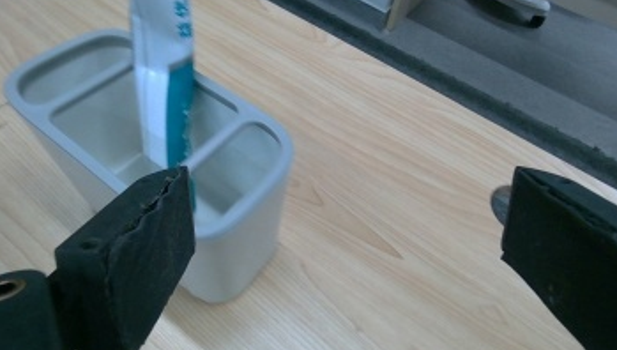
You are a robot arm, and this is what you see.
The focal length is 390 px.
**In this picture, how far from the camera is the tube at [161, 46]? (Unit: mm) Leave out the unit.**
194

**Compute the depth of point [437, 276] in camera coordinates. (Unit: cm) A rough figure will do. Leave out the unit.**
28

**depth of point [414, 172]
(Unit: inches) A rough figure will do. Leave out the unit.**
13

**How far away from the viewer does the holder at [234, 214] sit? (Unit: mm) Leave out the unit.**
168

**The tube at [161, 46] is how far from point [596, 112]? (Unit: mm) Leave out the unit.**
1576

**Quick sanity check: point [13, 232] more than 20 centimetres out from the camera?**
Yes

